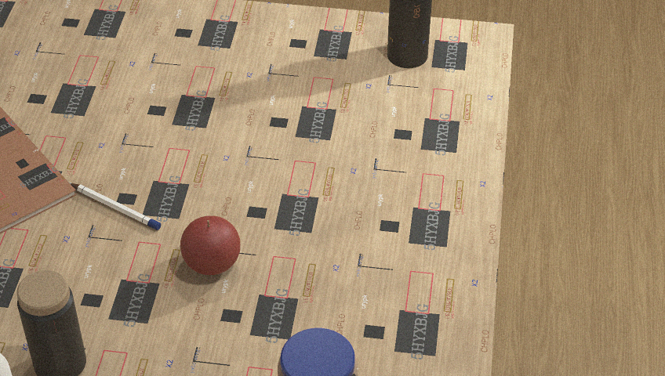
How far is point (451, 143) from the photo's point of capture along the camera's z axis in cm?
180.1

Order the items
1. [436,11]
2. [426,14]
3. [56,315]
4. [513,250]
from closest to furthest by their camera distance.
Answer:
[56,315], [426,14], [513,250], [436,11]

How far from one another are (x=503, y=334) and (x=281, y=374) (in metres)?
1.226

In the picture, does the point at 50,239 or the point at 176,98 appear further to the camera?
the point at 176,98

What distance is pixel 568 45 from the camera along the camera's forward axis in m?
3.151

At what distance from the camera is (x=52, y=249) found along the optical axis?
1.663 metres

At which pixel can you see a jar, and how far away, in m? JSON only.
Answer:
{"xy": [51, 324], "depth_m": 1.436}

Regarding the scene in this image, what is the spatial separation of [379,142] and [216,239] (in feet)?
1.052

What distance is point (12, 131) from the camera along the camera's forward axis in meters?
1.800

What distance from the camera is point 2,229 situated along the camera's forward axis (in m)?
1.682

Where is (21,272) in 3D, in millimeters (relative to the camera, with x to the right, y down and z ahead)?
(-387, 105, 1636)

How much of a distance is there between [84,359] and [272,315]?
23.0 cm

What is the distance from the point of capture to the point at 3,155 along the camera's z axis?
176.7 centimetres

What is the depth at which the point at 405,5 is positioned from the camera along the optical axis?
1830 millimetres

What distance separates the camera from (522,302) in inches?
102.18

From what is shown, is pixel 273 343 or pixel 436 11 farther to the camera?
pixel 436 11

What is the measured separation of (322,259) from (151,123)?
0.346 m

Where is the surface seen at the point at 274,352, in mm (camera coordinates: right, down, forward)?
(-68, 194, 1552)
